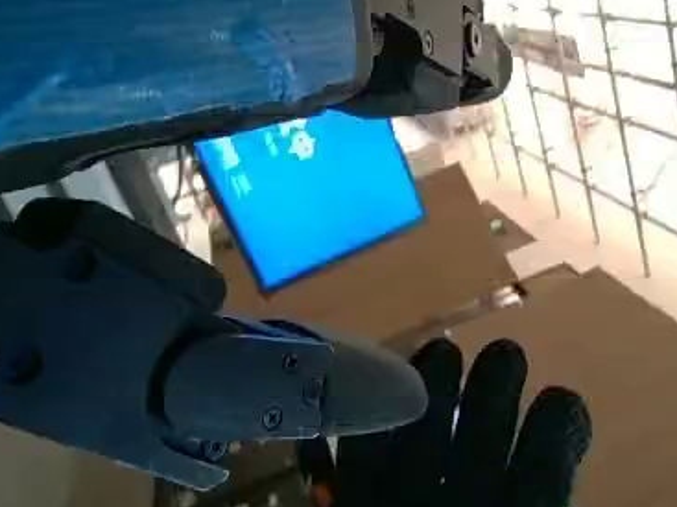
Query: The point at <371, 188> is less than 1 m from camera, true?
Result: nope
Query: The point at <325, 181> is how far from the camera (m)? Just the number.
Result: 1.27
Query: How far off is the point at <382, 203> from whoever took this picture (m)? Just the number.
Result: 1.31
Query: Is the camera more than 2.6 m away from the point at <344, 150>?
Result: nope
Query: What's the spatial distance between the point at <371, 188> and the point at <382, 203> (m)? Just the number.
Result: 0.04
Query: Depth to the point at <268, 179>, please. In m, please. Just the number.
Result: 1.24
